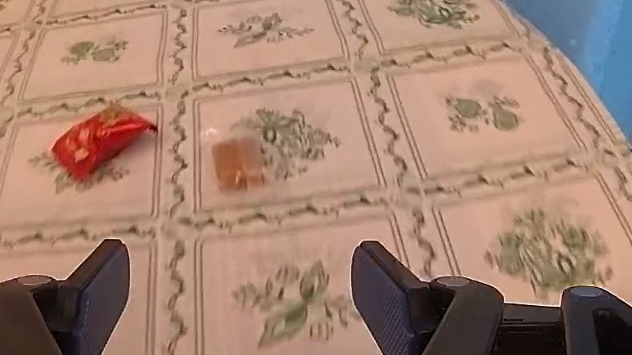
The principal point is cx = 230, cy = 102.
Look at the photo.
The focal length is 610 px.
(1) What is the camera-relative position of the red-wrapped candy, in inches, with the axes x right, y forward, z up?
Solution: (-2.5, 11.2, -0.6)
